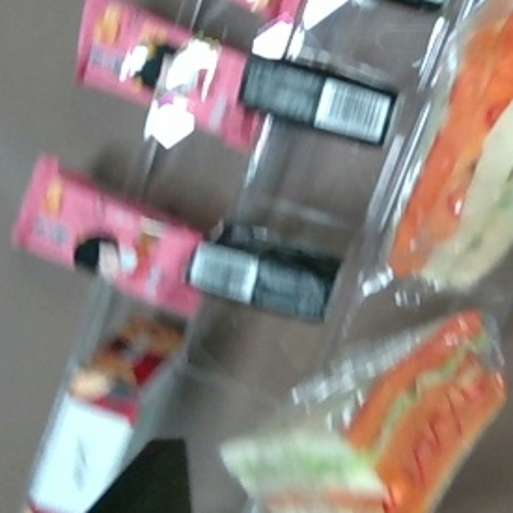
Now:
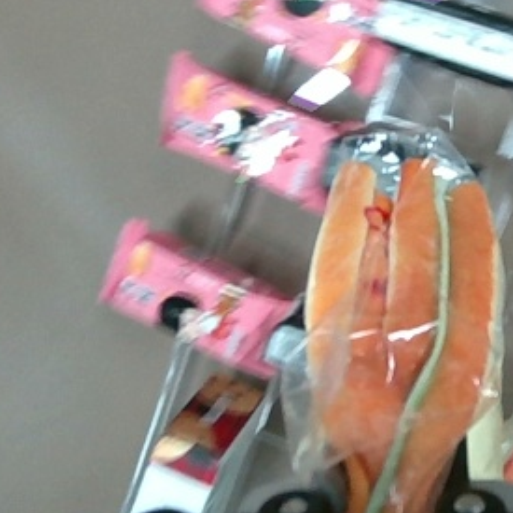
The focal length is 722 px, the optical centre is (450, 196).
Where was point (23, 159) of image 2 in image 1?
out of view
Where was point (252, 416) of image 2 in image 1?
[172, 354]
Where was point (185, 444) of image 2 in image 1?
[108, 382]
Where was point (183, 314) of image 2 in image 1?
[102, 252]
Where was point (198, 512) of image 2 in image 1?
[120, 446]
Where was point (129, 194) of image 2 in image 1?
[41, 138]
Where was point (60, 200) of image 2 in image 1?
out of view
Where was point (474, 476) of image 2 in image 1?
on the gripper
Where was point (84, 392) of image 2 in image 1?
out of view
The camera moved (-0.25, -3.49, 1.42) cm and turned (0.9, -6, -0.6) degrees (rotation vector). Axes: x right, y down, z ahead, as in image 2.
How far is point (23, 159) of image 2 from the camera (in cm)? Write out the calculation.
Same point in image 1: out of view, so can't triangulate
Depth by eye: about 51.6 cm
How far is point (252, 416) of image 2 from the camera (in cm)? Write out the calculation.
Same point in image 1: (172, 354)
Lens distortion: small
Without the rotation = (172, 354) rotated by (-0.9, 6, 0.6) degrees = (253, 358)
Disparity in y = 358 - 416 = -58 px
Pixels from centre = 358 - 196 = 162 px
Depth = (focal length * move down - pixels from centre * move ahead) / disparity = (722 * (-3.49) - 162 * 1.42) / (-58) = (-2519.78 - 230.04) / (-58) = -2749.82 / (-58) = 47.4 cm
